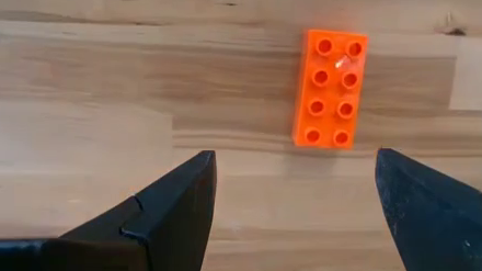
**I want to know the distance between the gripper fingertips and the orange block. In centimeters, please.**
8.9 cm

